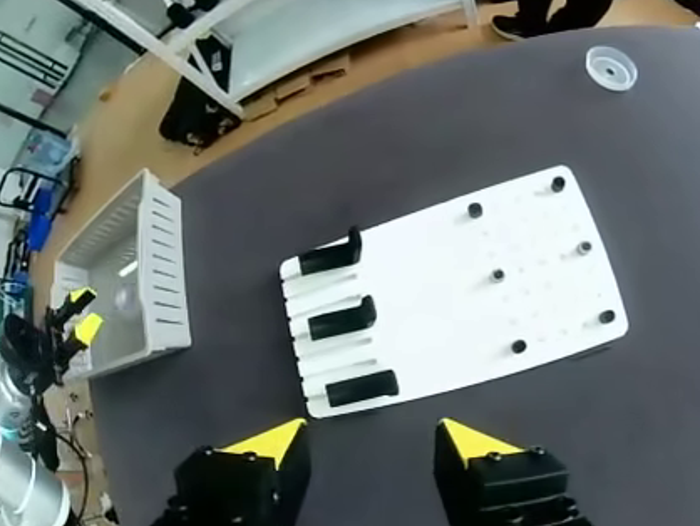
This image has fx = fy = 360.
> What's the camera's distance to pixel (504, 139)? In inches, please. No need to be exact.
about 12 in
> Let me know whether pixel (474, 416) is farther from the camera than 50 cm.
no
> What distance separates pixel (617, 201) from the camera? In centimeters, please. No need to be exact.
about 25 cm
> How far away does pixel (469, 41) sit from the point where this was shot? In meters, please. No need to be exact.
about 1.20 m
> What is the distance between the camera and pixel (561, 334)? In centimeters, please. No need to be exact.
about 25 cm
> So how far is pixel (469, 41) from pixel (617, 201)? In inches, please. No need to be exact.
about 52 in
